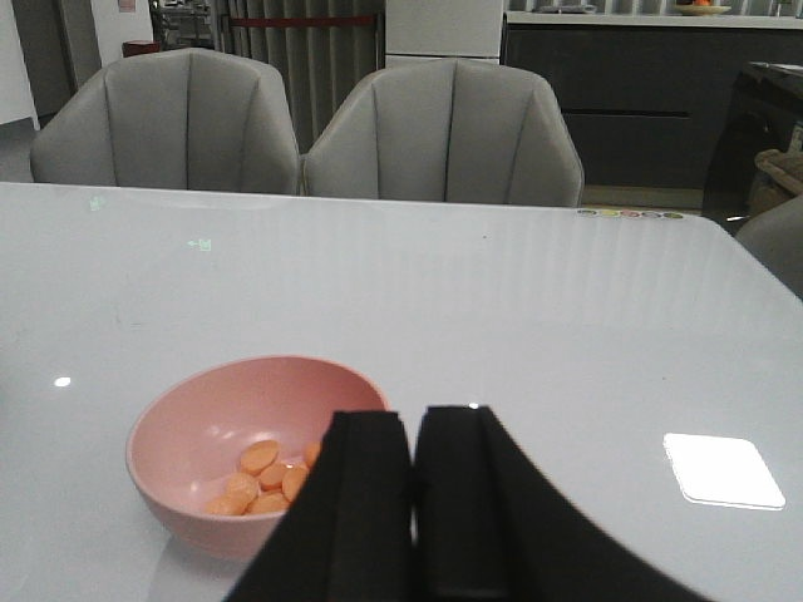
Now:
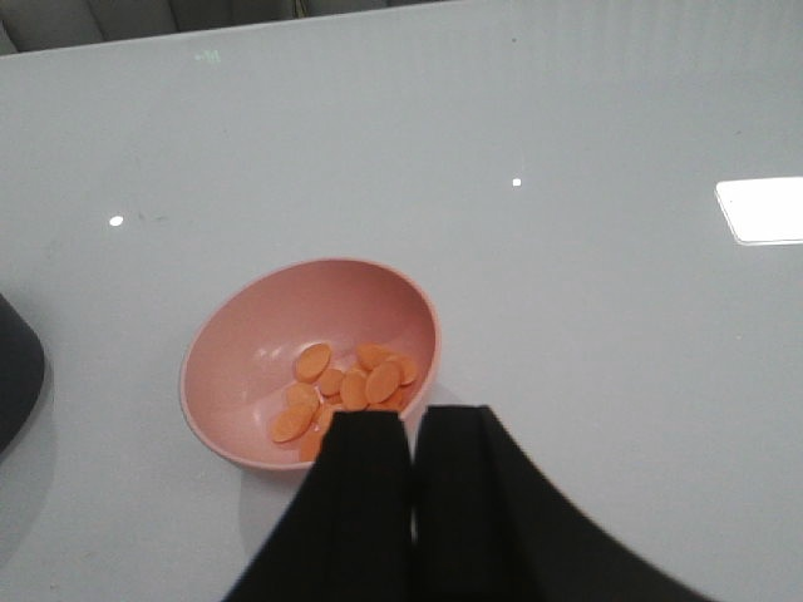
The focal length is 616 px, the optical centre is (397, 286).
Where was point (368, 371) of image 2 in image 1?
hidden
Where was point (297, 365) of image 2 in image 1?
[243, 456]
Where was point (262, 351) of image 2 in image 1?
[214, 432]
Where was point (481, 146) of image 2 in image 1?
[445, 306]
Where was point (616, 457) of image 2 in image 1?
hidden
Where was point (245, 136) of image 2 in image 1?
[233, 272]
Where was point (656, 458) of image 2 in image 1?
hidden
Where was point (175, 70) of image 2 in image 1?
[180, 217]
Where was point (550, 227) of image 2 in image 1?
[500, 375]
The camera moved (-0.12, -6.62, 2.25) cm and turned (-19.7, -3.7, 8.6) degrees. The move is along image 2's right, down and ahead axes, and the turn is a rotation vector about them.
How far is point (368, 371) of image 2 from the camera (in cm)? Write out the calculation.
Match in image 1: hidden, so can't triangulate
Depth by eye ~ 35.6 cm
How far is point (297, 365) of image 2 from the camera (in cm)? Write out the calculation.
Match in image 1: (243, 456)
Lens distortion: small
With the camera's turn undone = (243, 456) rotated by (19.7, 3.7, -8.6) degrees = (300, 257)
Parallax in y = 257 - 365 = -108 px
Pixels from centre = 257 - 286 = -29 px
Depth = (focal length * move down - pixels from centre * move ahead) / parallax = (616 * (-6.62) - (-29) * 2.25) / (-108) = (-4077.92 - (-65.25)) / (-108) = -4012.67 / (-108) = 37.2 cm
